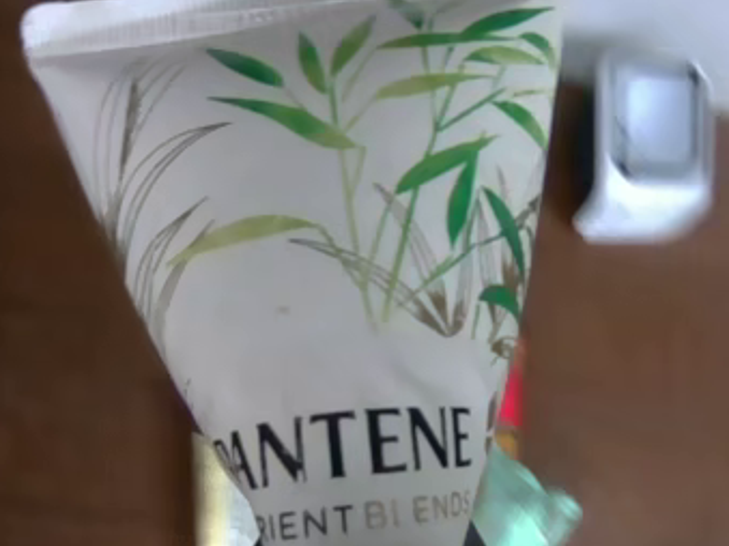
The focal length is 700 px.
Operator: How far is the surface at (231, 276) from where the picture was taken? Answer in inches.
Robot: About 3.5 in
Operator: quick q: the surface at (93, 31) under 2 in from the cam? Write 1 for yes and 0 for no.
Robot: 0
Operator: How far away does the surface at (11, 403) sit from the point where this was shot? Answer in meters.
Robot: About 0.451 m
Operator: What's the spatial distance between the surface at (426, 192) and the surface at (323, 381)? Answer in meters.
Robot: About 0.028 m
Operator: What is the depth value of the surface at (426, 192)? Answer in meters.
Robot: About 0.092 m
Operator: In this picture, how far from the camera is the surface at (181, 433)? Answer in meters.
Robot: About 0.464 m
